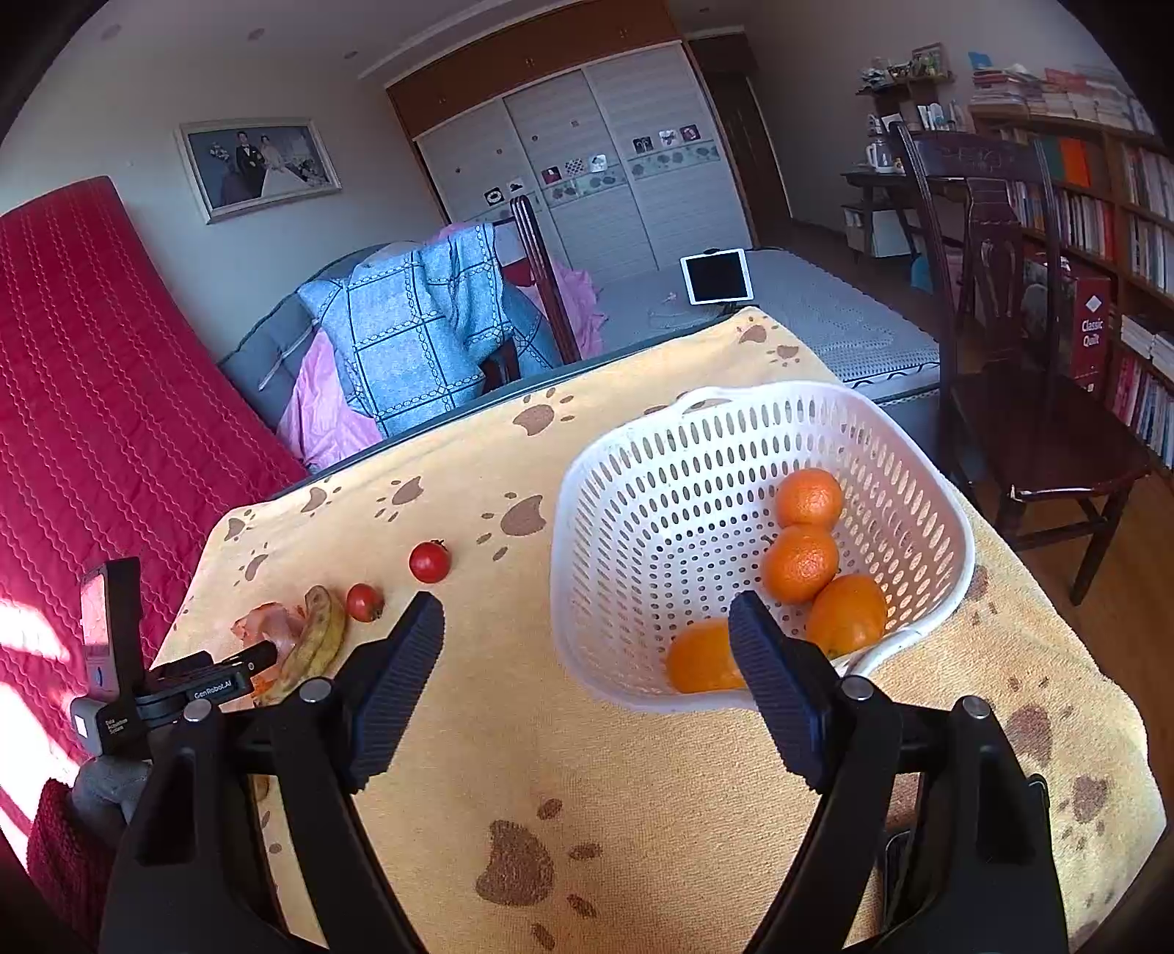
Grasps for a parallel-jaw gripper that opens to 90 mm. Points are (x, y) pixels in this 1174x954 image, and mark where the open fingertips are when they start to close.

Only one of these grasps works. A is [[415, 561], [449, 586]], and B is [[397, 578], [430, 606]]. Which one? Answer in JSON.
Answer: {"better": "A", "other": "misses"}

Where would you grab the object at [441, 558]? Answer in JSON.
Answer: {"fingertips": [[395, 597], [472, 536]]}

